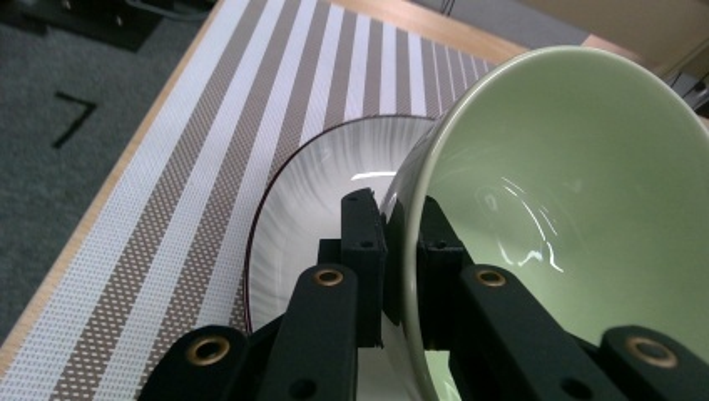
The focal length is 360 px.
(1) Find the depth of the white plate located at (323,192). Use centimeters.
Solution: 16.8 centimeters from the camera.
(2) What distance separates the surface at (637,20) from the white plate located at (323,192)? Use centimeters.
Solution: It's about 181.6 centimeters.
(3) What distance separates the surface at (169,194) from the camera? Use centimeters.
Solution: That's 15.8 centimeters.
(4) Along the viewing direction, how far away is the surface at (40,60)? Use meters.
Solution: About 0.945 meters.
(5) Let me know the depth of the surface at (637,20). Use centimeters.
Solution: 141.0 centimeters or so.
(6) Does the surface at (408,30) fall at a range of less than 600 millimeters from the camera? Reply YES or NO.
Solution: YES
